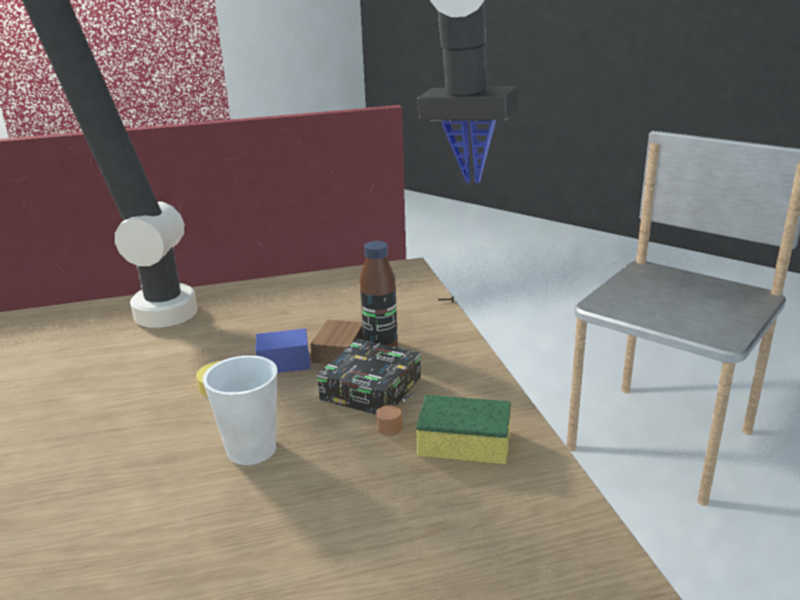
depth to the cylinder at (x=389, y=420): 818 mm
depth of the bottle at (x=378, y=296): 953 mm
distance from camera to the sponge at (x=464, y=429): 767 mm
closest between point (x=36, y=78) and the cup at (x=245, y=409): the cup at (x=245, y=409)
